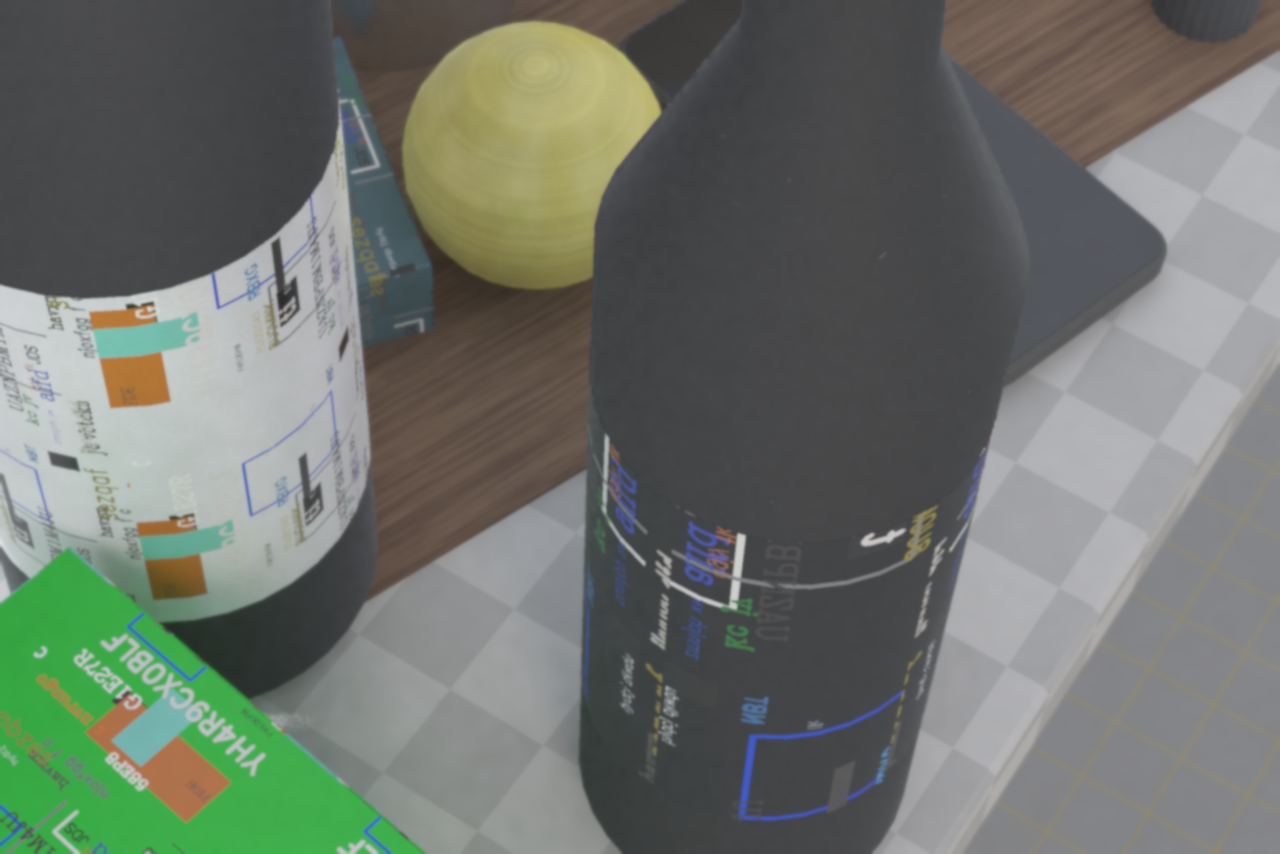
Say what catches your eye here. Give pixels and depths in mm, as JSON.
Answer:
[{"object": "ball", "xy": [523, 149], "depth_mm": 639}]

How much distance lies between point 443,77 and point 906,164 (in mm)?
253

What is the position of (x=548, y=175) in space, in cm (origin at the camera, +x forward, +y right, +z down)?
(64.1, -2.2, -6.0)

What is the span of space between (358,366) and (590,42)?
126mm

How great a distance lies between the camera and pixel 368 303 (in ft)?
2.18

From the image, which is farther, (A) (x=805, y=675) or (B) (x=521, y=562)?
(B) (x=521, y=562)

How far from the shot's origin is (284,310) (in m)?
0.52

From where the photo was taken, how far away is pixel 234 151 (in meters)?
0.47

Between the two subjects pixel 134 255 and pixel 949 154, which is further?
pixel 134 255

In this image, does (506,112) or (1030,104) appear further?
(1030,104)

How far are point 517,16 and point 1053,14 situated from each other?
15.1cm

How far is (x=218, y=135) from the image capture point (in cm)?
46.7

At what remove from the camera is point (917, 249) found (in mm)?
430

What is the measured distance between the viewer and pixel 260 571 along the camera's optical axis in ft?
1.90

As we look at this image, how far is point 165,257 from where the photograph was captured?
1.590ft

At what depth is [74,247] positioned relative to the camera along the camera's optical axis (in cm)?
47.7

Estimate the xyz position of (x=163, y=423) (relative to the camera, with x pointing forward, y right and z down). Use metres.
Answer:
(0.524, -0.093, -0.001)

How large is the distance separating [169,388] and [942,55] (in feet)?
0.57
